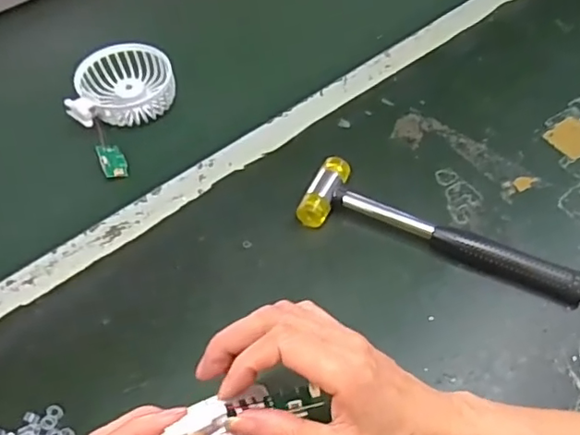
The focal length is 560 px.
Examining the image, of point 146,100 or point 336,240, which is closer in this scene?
point 336,240

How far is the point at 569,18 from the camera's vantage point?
630 millimetres

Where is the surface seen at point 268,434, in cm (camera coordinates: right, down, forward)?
(-1.1, 10.9, 27.8)

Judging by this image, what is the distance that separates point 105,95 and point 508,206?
0.401m

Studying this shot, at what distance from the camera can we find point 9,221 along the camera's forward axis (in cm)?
81.8

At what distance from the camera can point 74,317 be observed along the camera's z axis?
17.38 inches

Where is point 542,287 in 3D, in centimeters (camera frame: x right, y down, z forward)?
(20.2, 5.5, 42.3)

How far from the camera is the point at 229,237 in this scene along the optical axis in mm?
478

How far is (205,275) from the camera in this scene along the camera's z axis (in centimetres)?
45.6

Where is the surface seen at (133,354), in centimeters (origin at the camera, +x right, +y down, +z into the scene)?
(-11.1, 10.1, 42.4)

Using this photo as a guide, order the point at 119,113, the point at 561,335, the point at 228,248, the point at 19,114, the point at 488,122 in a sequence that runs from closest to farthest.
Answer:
the point at 561,335
the point at 228,248
the point at 488,122
the point at 119,113
the point at 19,114

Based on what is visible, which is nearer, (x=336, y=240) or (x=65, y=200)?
(x=336, y=240)

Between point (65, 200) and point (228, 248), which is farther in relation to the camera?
point (65, 200)

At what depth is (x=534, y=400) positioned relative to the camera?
1.243 ft

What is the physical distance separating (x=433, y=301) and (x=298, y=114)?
0.237m

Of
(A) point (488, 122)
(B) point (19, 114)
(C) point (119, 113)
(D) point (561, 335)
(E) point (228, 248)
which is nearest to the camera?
(D) point (561, 335)

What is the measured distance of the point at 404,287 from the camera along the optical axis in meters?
0.442

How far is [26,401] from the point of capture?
40.8 cm

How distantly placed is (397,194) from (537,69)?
227 millimetres

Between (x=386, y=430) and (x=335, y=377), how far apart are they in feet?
0.133

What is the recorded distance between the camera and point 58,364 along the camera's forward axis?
16.60 inches

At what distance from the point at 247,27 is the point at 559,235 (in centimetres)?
61.8

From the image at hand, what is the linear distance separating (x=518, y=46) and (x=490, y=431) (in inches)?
17.50
